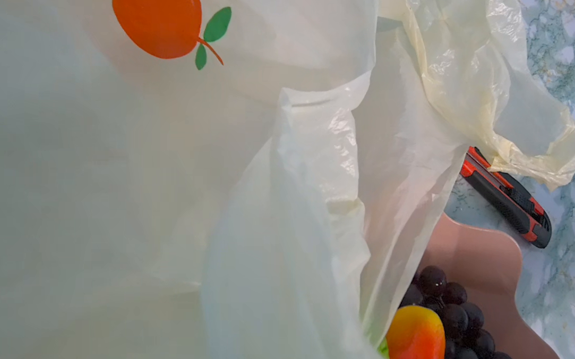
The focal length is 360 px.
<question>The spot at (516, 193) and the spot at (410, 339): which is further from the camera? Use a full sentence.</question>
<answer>Ranking the spot at (516, 193) and the spot at (410, 339) by depth, the farther comes out as the spot at (516, 193).</answer>
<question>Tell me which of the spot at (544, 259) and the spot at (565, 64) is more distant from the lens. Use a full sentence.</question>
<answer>Out of the spot at (544, 259) and the spot at (565, 64), the one further from the camera is the spot at (565, 64).</answer>
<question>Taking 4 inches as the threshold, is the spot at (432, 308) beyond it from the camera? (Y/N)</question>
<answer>Y</answer>
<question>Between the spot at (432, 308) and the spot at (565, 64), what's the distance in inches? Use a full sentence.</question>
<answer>The direct distance between the spot at (432, 308) and the spot at (565, 64) works out to 18.0 inches.</answer>
